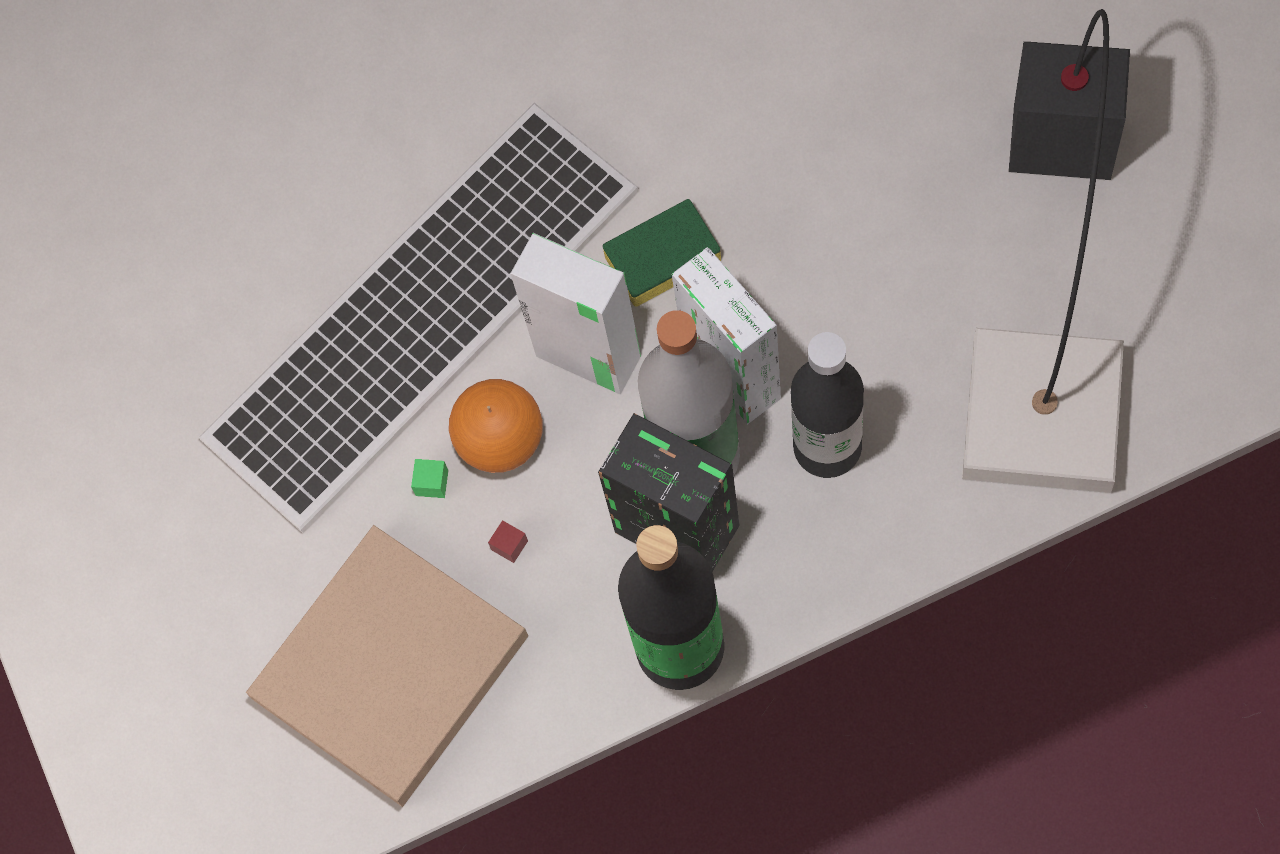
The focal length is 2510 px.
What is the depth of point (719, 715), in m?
2.75
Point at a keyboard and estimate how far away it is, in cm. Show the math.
Pixel: (413, 318)
Edges: (250, 485), (585, 144)
Apparent size = √((585 - 250)² + (485 - 144)²) = 478 px
Physical size ≈ 43.2 cm
Depth = focal length × physical size / apparent size = 2510 × 43.2 / 478 = 226.8 cm
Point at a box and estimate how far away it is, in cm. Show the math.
Pixel: (388, 665)
Edges: (323, 750), (450, 578)
Apparent size = √((450 - 323)² + (750 - 578)²) = 214 px
Physical size ≈ 18.0 cm
Depth = focal length × physical size / apparent size = 2510 × 18.0 / 214 = 211.1 cm
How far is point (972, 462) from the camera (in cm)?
214.3
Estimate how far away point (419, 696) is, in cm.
211.6
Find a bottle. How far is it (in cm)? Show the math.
Pixel: (690, 388)
Edges: (640, 399), (732, 389)
Apparent size = √((732 - 640)² + (399 - 389)²) = 93 px
Physical size ≈ 7.4 cm
Depth = focal length × physical size / apparent size = 2510 × 7.4 / 93 = 199.7 cm
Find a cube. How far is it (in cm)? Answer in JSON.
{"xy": [508, 541], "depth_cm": 216.1}
